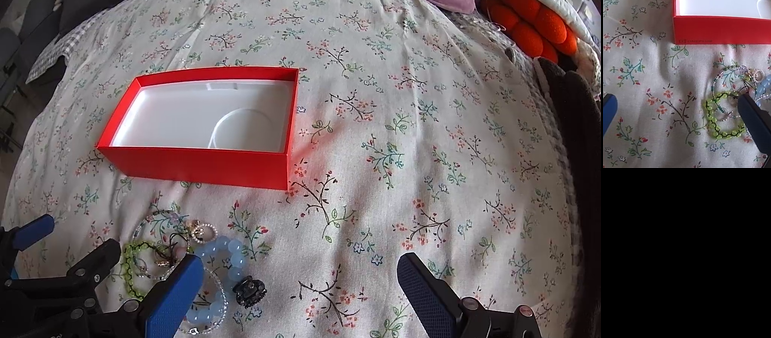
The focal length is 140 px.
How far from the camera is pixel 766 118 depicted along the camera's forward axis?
3.10 inches

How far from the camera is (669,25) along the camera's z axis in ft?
0.583

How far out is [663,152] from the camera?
5.78 inches

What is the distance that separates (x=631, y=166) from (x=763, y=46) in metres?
0.233

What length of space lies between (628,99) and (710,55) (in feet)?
0.372

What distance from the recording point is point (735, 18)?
123 millimetres

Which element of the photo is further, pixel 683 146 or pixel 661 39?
pixel 661 39

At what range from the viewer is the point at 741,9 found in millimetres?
150

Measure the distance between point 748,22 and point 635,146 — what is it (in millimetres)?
183

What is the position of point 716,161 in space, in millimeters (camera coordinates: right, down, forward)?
(35, 91, 145)

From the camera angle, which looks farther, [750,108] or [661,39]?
[661,39]

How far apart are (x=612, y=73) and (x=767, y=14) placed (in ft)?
0.714

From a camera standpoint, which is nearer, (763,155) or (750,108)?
(750,108)

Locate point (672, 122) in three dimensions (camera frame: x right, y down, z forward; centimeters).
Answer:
(-1.6, 4.3, 15.7)

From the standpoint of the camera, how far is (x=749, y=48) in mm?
180

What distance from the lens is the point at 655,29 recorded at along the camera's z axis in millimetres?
173

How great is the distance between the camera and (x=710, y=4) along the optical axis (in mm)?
149

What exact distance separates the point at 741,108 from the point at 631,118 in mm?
116

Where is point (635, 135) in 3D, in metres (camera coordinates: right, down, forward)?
(-0.056, 0.061, 0.148)

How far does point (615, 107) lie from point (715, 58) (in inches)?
5.02
